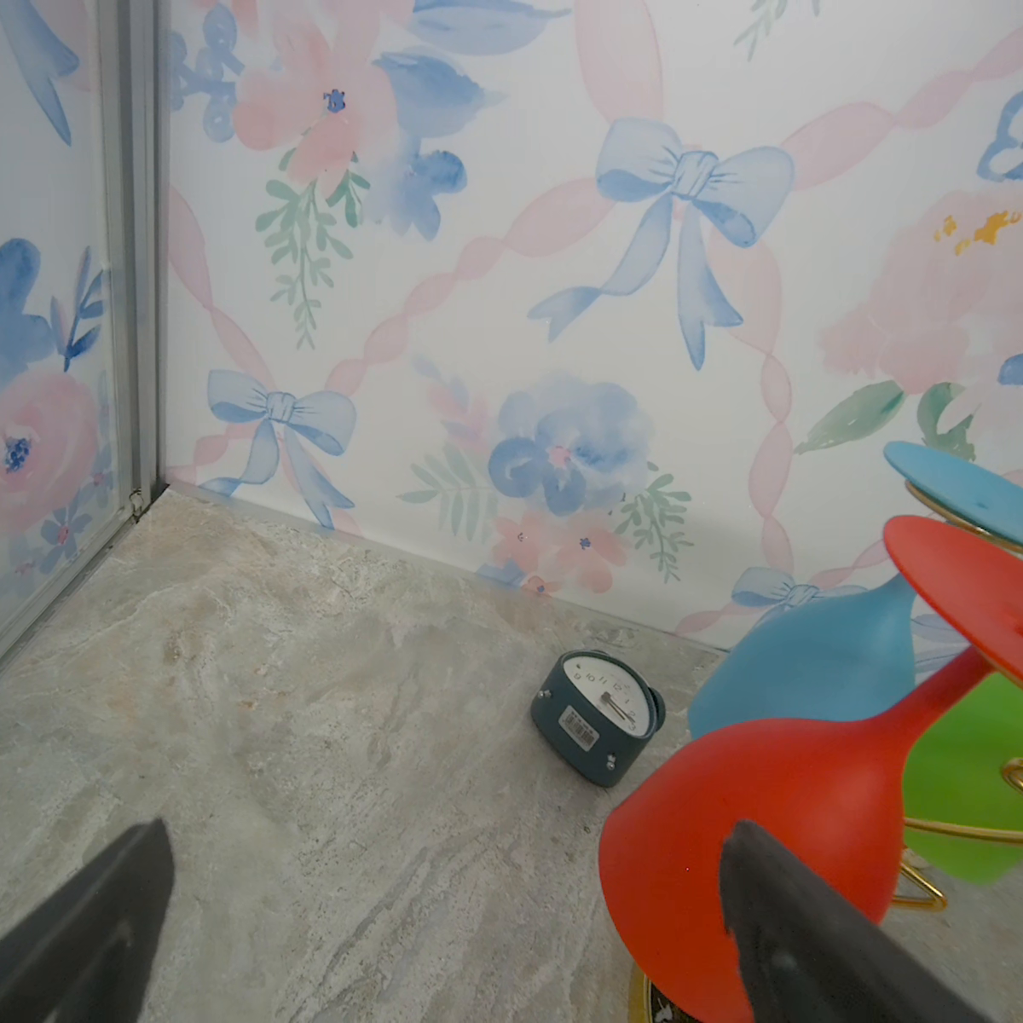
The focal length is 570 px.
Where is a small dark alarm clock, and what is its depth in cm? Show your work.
Location: (599, 713)
Opposite edges: (561, 758), (629, 665)
Size in pixels = √((629 − 561)² + (758 − 665)²) = 115 px
Physical size ≈ 9.2 cm
Depth = focal length × physical size ÷ size in pixels = 570 × 9.2 ÷ 115 = 45.6 cm
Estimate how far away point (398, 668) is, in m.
0.479
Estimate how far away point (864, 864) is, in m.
0.180
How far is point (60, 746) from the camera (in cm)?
35.6
